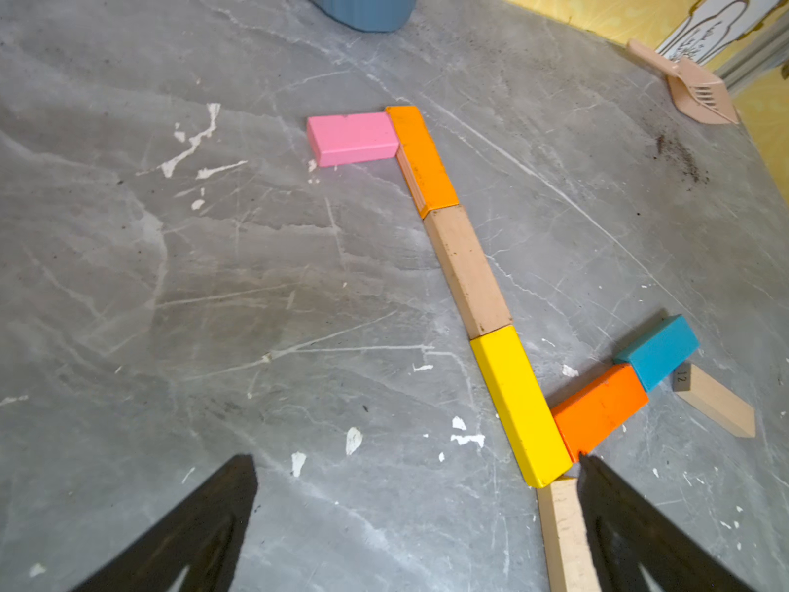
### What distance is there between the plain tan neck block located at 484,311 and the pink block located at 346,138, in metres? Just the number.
0.145

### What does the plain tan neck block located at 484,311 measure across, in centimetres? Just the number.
3.2

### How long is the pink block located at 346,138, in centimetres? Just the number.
6.3

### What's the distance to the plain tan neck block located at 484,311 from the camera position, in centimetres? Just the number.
22.2

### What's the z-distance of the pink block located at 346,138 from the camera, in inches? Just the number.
9.0

